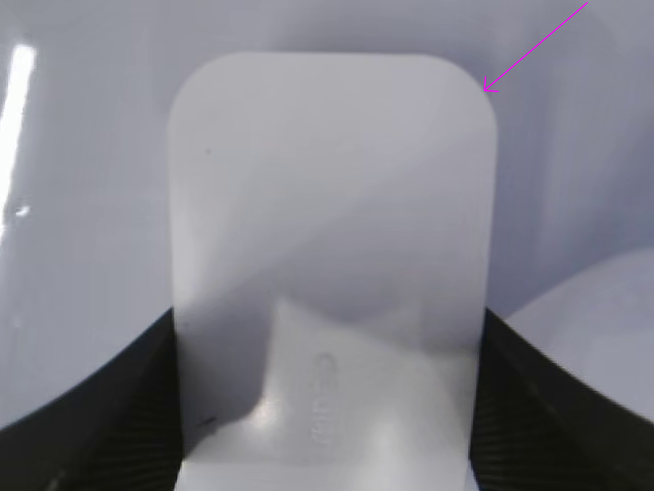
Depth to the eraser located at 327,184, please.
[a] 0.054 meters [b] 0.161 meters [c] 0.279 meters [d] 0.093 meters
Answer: [d] 0.093 meters
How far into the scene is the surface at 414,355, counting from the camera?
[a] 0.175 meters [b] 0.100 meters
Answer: [b] 0.100 meters
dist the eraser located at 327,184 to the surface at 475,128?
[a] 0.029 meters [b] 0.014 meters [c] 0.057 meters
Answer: [a] 0.029 meters
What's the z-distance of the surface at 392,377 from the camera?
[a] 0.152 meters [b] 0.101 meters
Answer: [b] 0.101 meters
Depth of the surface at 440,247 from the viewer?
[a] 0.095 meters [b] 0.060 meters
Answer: [a] 0.095 meters
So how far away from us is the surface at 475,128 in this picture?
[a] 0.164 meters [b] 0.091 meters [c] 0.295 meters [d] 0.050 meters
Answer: [b] 0.091 meters
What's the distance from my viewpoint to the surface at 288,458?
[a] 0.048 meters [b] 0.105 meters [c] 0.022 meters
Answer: [b] 0.105 meters
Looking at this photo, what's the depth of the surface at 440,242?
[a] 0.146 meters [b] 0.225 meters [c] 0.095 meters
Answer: [c] 0.095 meters
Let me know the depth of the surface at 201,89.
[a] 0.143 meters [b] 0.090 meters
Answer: [b] 0.090 meters
